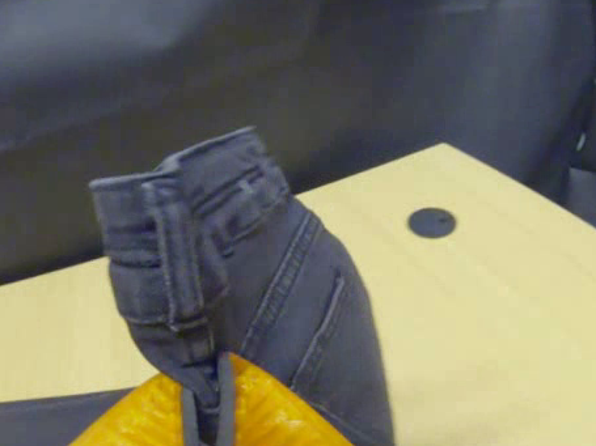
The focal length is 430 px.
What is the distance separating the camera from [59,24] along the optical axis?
0.37 m

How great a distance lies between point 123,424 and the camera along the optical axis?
0.09 meters

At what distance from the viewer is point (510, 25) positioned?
1.939 feet

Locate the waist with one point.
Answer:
(210, 225)

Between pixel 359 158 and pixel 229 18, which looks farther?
pixel 359 158

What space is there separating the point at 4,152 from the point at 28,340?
271mm

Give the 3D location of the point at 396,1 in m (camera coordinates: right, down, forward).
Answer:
(0.159, -0.350, 0.516)

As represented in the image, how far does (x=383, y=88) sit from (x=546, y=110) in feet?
1.26

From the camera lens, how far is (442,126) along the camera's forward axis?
65.6 cm

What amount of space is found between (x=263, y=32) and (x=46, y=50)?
0.883 ft

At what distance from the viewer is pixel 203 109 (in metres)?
0.50

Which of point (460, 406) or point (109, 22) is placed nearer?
point (460, 406)

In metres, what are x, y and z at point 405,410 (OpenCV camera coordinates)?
(0.077, 0.140, 0.249)

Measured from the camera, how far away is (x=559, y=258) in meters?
0.35

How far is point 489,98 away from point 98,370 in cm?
72.6

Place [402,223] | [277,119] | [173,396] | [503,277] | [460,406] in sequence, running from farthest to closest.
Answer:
[277,119] > [402,223] > [503,277] > [460,406] > [173,396]

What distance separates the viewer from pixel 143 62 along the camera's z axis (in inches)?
17.08

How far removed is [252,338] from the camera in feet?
0.49
